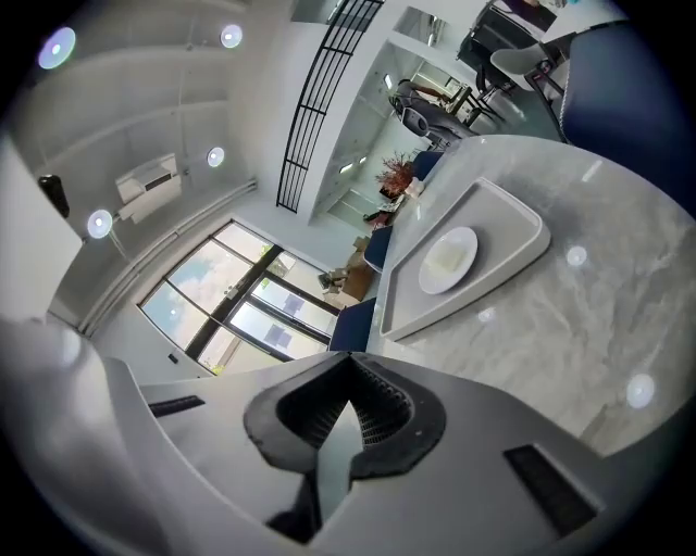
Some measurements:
Operator: At what distance from the camera does pixel <237, 220> appear? I need it in centimetres. No need to be exact.
Robot: 434 cm
Operator: Point to a plate, then give the depth in centimetres.
Robot: <448, 257>, 33 cm
Operator: Say which is more distant from the camera: pixel <397, 129> or pixel <426, 245>.
Robot: pixel <397, 129>
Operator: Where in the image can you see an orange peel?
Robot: no orange peel in this image
